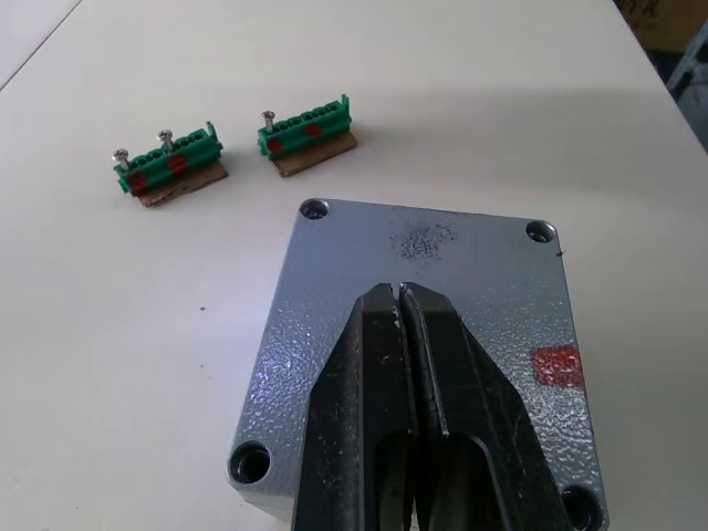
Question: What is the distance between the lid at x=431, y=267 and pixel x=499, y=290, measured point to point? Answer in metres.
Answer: 0.02m

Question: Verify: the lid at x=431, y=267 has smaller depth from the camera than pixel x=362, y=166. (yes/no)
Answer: yes

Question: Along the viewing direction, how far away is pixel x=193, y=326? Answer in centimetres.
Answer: 17cm

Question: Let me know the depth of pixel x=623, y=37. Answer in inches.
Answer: 11in

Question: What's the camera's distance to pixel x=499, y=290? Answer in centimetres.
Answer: 11cm

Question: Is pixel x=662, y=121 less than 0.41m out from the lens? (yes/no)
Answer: yes

